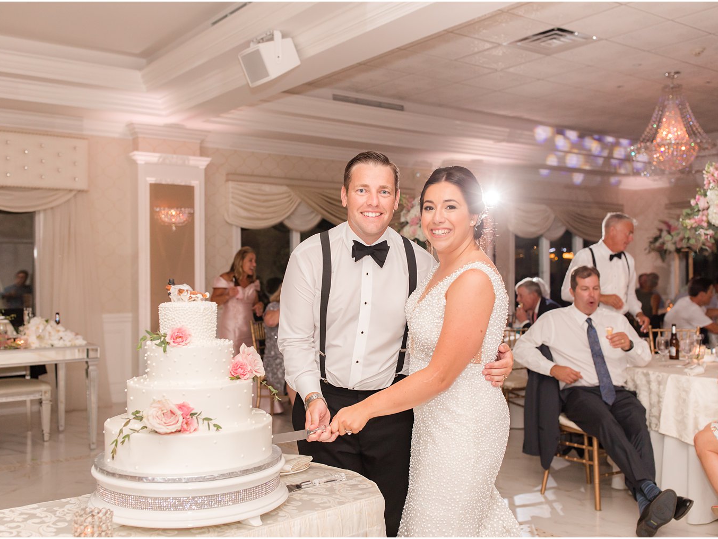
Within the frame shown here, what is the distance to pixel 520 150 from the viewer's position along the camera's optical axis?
1103 cm

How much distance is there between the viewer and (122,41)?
21.6 ft

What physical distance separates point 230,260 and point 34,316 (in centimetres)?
239

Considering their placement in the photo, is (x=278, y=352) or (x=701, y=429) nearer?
(x=701, y=429)

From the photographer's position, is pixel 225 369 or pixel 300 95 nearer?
pixel 225 369

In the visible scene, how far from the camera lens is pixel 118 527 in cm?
187

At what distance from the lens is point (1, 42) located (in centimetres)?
649

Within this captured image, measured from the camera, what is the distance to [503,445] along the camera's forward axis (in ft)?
7.67

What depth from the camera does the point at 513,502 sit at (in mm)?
4725

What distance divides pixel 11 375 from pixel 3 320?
166 centimetres

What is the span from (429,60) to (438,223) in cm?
530

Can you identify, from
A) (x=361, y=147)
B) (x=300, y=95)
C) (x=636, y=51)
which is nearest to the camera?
(x=636, y=51)

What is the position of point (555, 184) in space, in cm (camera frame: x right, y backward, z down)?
(347, -1251, -151)

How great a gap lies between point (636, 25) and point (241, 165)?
16.5 ft

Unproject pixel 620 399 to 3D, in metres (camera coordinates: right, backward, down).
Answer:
(1.77, -4.82, 0.88)

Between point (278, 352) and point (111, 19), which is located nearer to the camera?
point (111, 19)

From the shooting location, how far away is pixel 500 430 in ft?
7.54

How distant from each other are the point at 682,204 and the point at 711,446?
31.2 ft

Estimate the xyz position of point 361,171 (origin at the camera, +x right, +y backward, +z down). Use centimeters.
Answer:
(1, -248, -34)

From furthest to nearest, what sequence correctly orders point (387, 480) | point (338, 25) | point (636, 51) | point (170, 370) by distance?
point (636, 51) → point (338, 25) → point (387, 480) → point (170, 370)

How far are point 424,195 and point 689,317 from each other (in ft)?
23.4

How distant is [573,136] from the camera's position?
11170mm

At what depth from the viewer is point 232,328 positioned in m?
7.58
